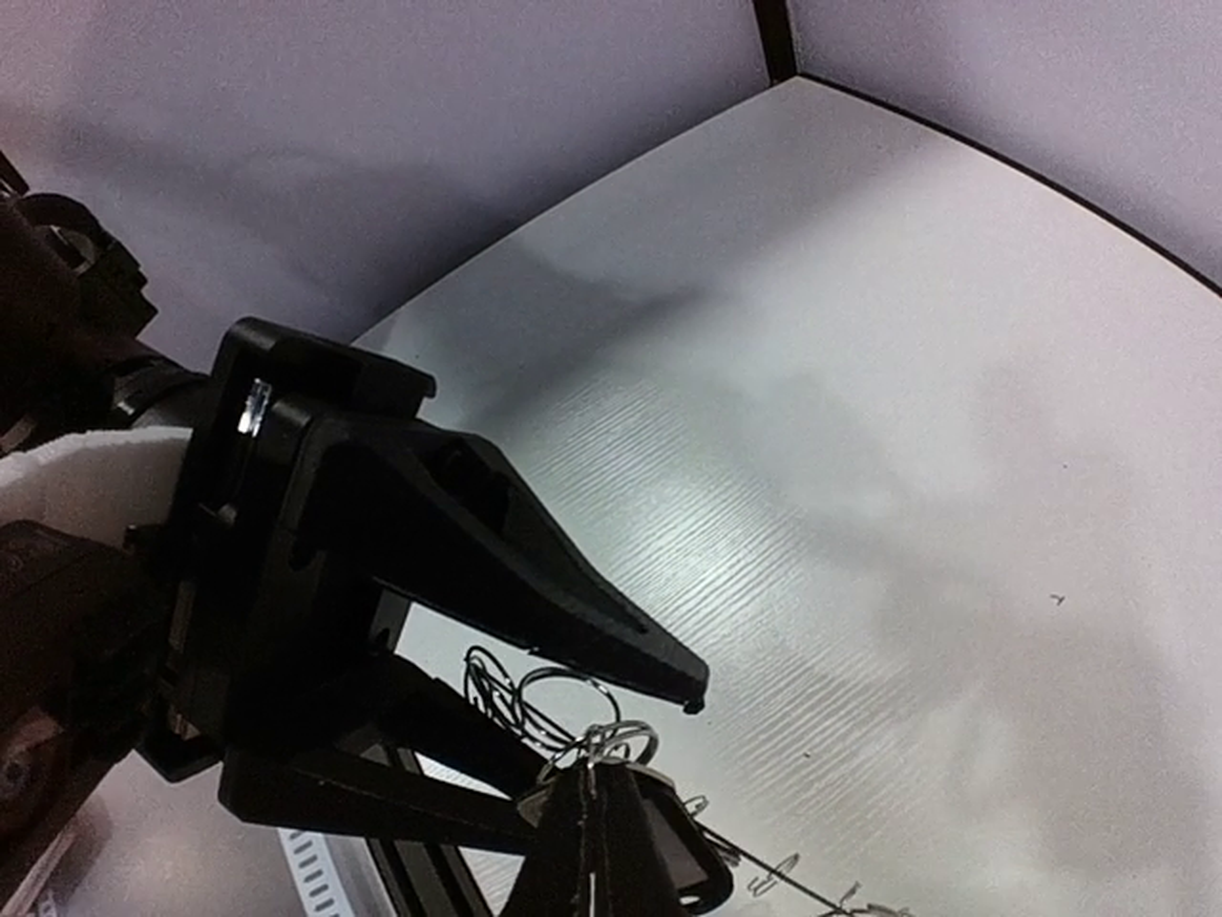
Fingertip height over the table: 26.5 cm
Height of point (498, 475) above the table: 25.8 cm
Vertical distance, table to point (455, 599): 27.9 cm
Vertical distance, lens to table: 36.7 cm
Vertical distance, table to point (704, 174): 0.0 cm
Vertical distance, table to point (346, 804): 26.0 cm
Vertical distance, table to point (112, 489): 31.8 cm
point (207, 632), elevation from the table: 28.9 cm
